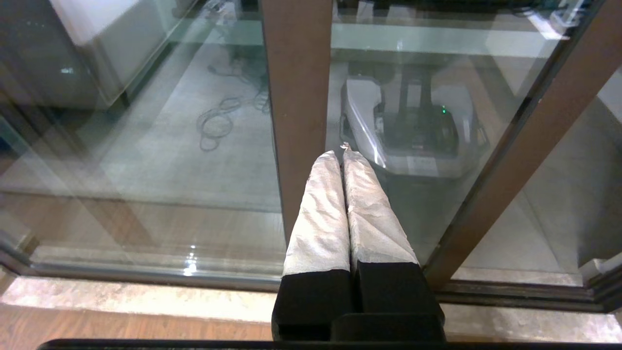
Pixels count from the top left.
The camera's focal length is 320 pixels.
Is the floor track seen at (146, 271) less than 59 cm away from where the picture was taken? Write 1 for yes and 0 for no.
0
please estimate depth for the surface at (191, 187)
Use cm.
78.3 cm
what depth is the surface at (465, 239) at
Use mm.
833 mm
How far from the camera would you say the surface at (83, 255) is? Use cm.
114.0 cm
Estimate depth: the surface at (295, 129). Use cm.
50.4 cm
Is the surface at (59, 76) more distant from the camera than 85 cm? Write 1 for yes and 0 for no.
0
